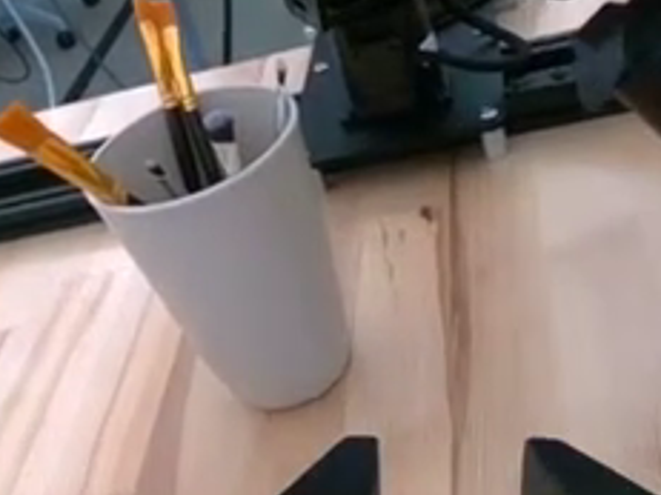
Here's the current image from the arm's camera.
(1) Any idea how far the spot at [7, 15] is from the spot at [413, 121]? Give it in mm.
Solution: 3411
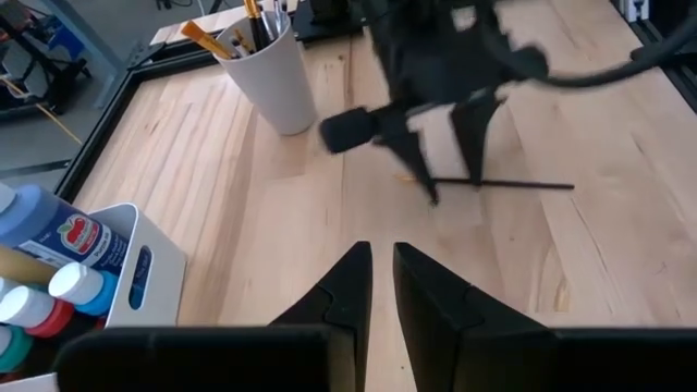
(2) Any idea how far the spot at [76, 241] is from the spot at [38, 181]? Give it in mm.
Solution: 2377
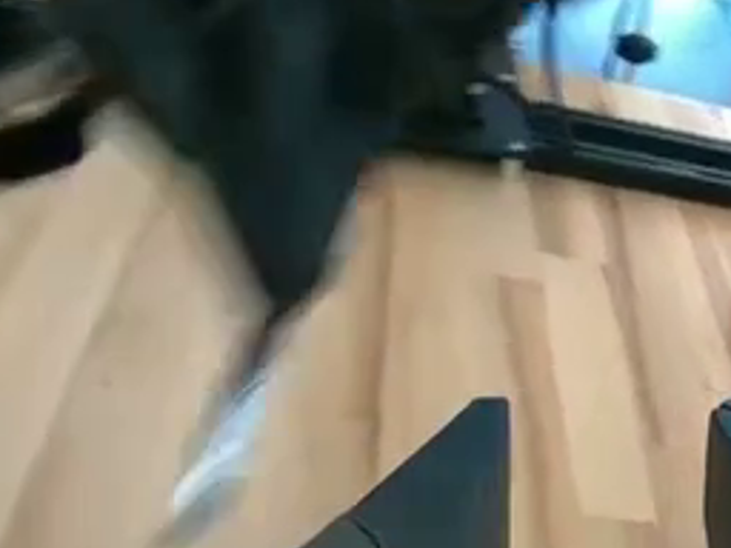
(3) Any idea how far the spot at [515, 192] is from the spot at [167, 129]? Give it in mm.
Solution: 449
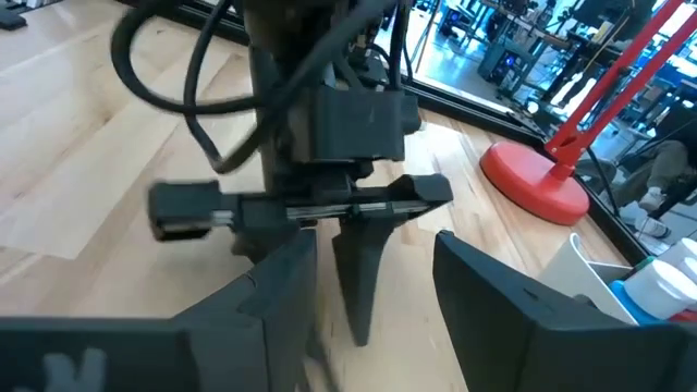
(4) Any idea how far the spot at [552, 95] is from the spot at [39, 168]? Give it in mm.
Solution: 4934
